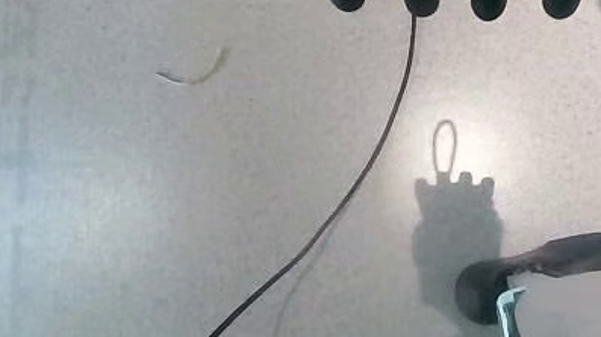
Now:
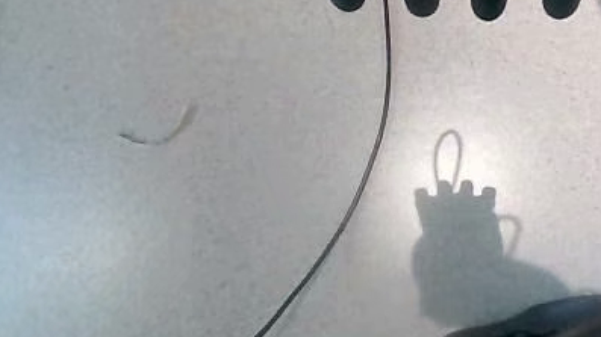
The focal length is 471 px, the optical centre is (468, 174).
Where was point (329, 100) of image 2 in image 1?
[355, 44]
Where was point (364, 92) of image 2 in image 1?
[389, 38]
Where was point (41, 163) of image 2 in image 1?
[82, 99]
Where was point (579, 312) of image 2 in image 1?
[591, 245]
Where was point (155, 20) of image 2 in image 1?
out of view
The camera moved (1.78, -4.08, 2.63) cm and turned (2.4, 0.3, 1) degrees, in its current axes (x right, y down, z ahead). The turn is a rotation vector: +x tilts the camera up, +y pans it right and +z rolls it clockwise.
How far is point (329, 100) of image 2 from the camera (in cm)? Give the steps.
Same point in image 1: (355, 44)
Lens distortion: small
Corrected for the turn = (355, 44) rotated by (-2.4, -0.3, -1) degrees = (352, 67)
Shift in y = 67 − 100 = -33 px
Pixels from centre = 67 − 174 = -107 px
Depth = (focal length × move down − pixels from centre × move ahead) / shift = (471 × (-4.08) − (-107) × 2.63) / (-33) = (-1921.68 − (-281.41)) / (-33) = -1640.27 / (-33) = 49.7 cm
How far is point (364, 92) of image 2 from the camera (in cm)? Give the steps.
Same point in image 1: (389, 38)
Lens distortion: small
Corrected for the turn = (389, 38) rotated by (-2.4, -0.3, -1) degrees = (385, 60)
Shift in y = 60 − 92 = -32 px
Pixels from centre = 60 − 174 = -114 px
Depth = (focal length × move down − pixels from centre × move ahead) / shift = (471 × (-4.08) − (-114) × 2.63) / (-32) = (-1921.68 − (-299.82)) / (-32) = -1621.86 / (-32) = 50.7 cm
